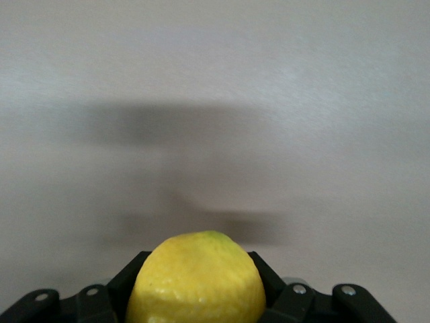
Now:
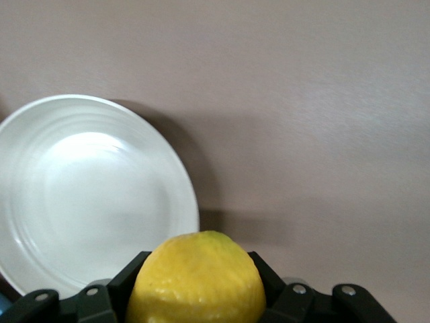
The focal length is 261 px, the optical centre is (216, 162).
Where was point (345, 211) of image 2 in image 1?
[0, 182]
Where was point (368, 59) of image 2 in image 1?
out of view
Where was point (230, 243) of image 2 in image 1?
moved
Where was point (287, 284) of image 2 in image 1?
on the gripper
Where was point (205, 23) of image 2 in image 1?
out of view
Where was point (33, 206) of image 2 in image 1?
out of view
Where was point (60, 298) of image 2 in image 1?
on the gripper
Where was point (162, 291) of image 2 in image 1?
moved
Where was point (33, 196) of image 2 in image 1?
out of view
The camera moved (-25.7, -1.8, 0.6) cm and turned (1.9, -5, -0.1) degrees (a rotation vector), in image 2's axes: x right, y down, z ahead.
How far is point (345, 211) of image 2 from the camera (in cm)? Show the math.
Same point in image 1: (0, 182)
Lens distortion: small
Corrected for the turn = (0, 182) rotated by (-1.9, 5, 0.1) degrees = (35, 189)
Parallax in x = 35 - 345 = -310 px
Pixels from centre = 35 - 216 = -181 px
Depth = (focal length × move right - pixels from centre × move ahead) / parallax = (261 × (-25.7) - (-181) × 0.6) / (-310) = (-6707.7 - (-108.6)) / (-310) = -6599.1 / (-310) = 21.3 cm
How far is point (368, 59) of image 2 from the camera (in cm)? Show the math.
Same point in image 1: out of view, so can't triangulate
Estimated depth ≈ 18.9 cm
